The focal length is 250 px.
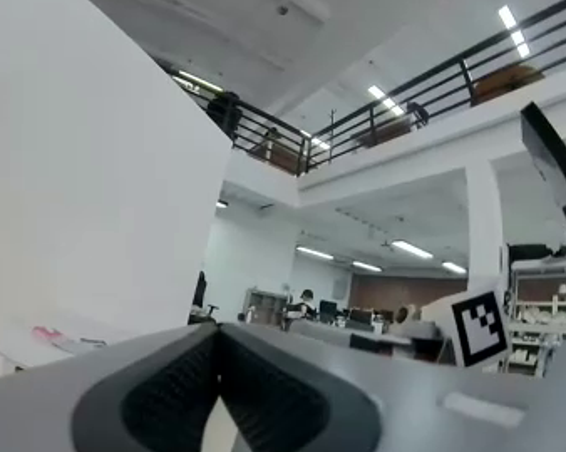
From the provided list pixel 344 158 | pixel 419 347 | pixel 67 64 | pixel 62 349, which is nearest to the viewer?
pixel 419 347

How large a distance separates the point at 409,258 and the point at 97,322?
7.451 m

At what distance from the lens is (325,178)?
349.3 cm

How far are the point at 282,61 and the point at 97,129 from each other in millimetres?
5360

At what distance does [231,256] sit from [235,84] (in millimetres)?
4494

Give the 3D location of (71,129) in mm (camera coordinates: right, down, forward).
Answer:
(-1116, -520, 992)

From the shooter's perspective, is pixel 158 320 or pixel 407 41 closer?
pixel 158 320

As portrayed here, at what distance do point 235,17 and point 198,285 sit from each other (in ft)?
17.177

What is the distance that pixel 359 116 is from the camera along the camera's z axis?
3864mm

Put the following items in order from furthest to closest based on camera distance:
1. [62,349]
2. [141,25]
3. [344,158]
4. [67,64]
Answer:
[141,25] > [344,158] > [67,64] > [62,349]

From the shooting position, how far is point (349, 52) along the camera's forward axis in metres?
4.027

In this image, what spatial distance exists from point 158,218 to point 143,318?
559mm

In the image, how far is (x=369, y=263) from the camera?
23.980ft

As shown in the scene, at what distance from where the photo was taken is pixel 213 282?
421.5 cm

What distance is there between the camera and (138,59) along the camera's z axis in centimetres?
124.1

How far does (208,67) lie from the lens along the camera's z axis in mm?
5350

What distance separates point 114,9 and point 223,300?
254.96 inches

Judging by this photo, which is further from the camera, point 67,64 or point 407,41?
point 407,41

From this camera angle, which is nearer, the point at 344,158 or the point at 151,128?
the point at 151,128

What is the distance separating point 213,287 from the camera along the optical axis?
4208 mm

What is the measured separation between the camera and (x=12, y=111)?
77.8cm

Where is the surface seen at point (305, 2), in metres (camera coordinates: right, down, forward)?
(0.661, -4.180, 3.878)

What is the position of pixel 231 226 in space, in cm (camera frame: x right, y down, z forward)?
(-91.4, 2.1, 451.8)
